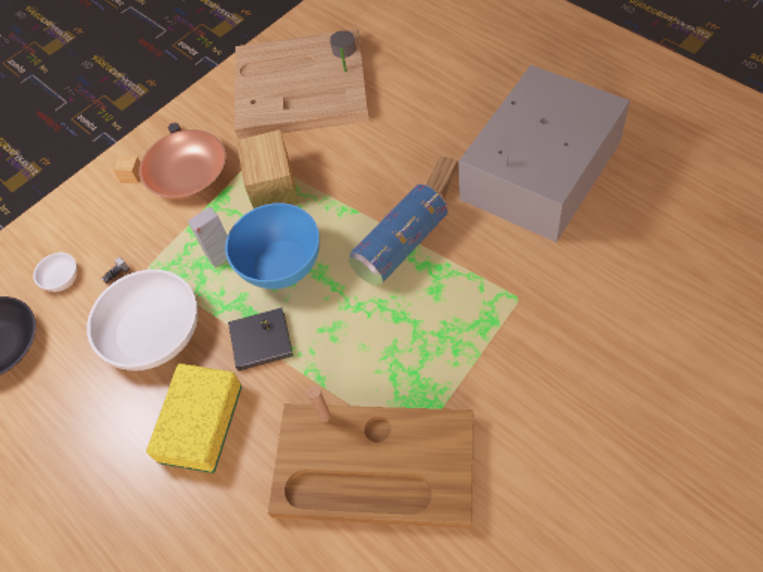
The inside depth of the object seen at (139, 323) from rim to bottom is 31 mm.
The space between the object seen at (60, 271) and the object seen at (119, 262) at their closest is 33 mm.
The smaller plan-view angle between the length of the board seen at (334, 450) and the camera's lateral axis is 4°.
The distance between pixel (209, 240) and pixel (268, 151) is 145 mm.
